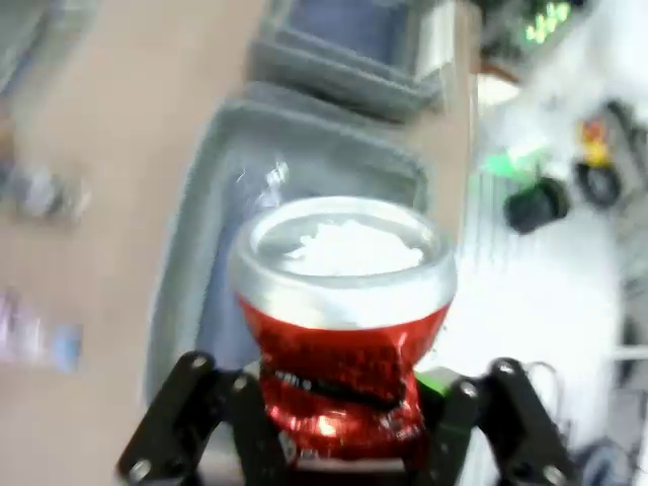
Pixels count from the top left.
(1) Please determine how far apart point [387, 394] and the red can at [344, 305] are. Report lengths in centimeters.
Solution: roughly 2.9 cm
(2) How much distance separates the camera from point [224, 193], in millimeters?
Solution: roughly 391 mm
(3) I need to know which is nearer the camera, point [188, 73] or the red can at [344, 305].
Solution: the red can at [344, 305]
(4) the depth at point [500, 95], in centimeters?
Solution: roughly 58.7 cm
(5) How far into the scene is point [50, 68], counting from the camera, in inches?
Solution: roughly 16.1 in
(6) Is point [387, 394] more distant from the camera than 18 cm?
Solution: nope
